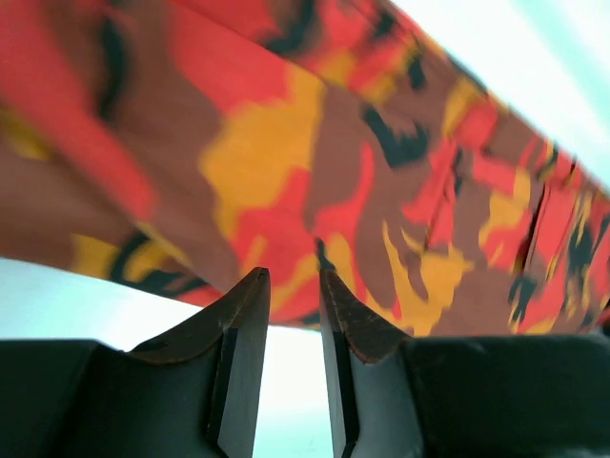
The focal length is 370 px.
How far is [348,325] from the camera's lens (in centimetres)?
8.6

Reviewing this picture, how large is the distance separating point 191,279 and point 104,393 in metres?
0.208

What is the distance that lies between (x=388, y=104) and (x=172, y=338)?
0.236 m

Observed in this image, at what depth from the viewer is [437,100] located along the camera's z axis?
11.28 inches

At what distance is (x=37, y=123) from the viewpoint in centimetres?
17.0

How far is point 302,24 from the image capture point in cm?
21.3

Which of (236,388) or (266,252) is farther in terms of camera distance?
(266,252)

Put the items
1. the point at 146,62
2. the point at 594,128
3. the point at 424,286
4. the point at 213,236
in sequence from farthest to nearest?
the point at 594,128, the point at 424,286, the point at 213,236, the point at 146,62

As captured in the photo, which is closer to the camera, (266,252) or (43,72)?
(43,72)

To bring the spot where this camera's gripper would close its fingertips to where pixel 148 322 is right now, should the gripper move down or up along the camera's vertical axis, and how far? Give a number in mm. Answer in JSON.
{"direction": "down", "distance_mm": 40}

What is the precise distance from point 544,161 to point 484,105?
123 mm

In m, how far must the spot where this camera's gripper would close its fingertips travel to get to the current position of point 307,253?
0.118

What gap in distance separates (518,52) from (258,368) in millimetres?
342

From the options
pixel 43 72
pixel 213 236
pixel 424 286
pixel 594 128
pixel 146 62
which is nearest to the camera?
pixel 43 72

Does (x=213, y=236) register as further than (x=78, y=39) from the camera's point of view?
Yes

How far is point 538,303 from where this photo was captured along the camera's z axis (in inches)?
17.04

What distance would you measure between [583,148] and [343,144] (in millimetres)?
341

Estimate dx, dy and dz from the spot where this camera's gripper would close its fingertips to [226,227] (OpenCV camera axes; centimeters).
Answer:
(-4.5, -2.0, 8.3)

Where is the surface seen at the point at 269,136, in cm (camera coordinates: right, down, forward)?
(-2.4, -6.0, 23.0)

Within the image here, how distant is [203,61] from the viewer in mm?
197

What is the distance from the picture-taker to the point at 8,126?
0.551 ft

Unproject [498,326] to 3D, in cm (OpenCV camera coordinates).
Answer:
(20.7, 10.0, 40.1)

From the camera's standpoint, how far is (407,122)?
0.279 m

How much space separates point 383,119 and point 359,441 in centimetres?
24.1

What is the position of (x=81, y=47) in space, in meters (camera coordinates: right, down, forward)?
(-0.104, -0.086, 0.170)

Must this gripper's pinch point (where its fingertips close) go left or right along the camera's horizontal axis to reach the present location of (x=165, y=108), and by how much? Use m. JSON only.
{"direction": "left", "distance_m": 0.070}

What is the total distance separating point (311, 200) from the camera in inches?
10.29
